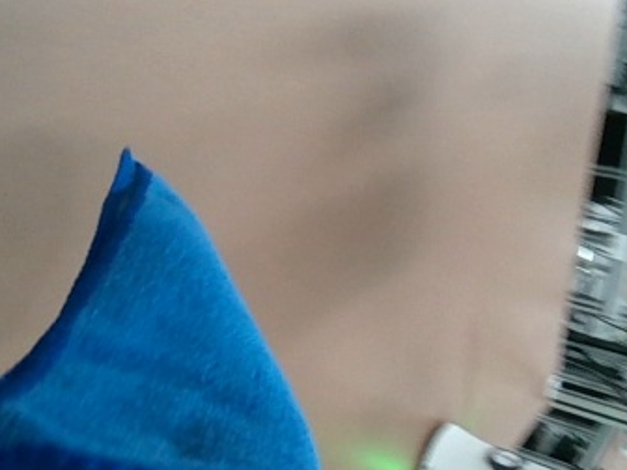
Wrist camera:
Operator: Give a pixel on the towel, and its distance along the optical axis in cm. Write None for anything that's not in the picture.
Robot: (174, 414), 14 cm
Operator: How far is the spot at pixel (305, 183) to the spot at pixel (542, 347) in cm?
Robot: Around 102 cm.
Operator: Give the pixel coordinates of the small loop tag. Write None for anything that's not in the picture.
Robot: None
